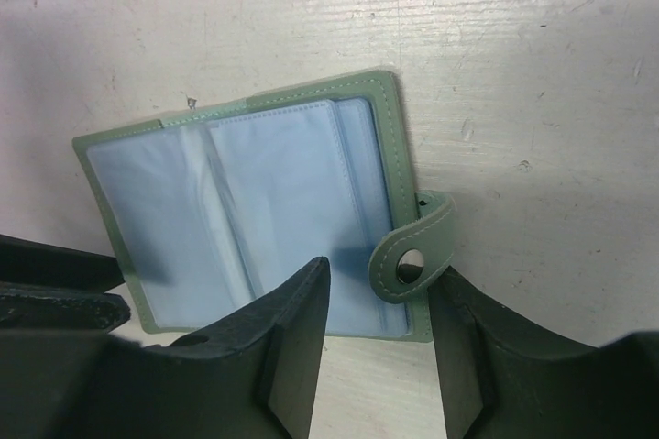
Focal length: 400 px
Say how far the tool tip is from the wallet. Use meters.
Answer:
The gap is 0.061m.
